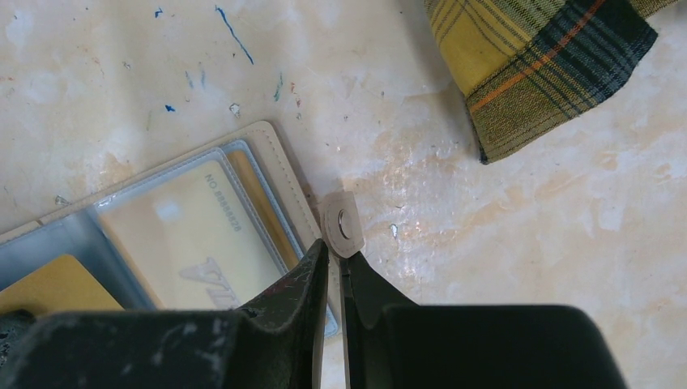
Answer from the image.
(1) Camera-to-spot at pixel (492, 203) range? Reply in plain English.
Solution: I'd say 6.3 inches.
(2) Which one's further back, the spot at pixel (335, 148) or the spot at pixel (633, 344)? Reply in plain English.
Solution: The spot at pixel (633, 344) is farther.
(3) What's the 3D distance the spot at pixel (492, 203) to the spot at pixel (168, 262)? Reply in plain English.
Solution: That's roughly 5.6 inches.
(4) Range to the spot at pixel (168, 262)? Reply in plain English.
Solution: About 5.7 inches from the camera.
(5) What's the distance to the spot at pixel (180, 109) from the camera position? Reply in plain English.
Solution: 5.5 inches.
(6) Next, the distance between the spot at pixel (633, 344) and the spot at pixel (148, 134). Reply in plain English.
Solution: About 10.1 inches.
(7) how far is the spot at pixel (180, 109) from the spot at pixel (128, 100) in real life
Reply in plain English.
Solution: ~0.8 inches
